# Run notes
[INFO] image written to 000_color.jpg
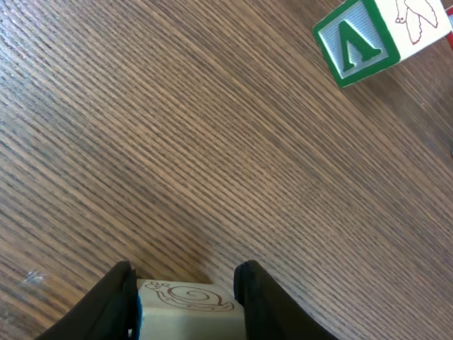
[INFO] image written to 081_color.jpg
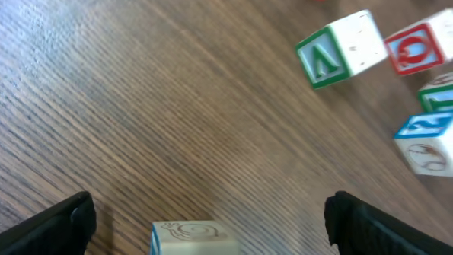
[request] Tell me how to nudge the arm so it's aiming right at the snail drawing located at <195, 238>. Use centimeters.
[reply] left: 0.6, down: 0.9
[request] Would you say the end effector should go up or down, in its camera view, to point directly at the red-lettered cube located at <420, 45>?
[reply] up
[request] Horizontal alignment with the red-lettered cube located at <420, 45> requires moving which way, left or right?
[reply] right
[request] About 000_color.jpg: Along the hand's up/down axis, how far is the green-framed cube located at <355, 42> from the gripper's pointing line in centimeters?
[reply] up: 6.5
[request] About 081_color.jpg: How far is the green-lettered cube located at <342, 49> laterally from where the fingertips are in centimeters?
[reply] right: 6.6
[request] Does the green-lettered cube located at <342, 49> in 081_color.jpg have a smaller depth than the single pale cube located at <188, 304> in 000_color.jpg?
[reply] No.
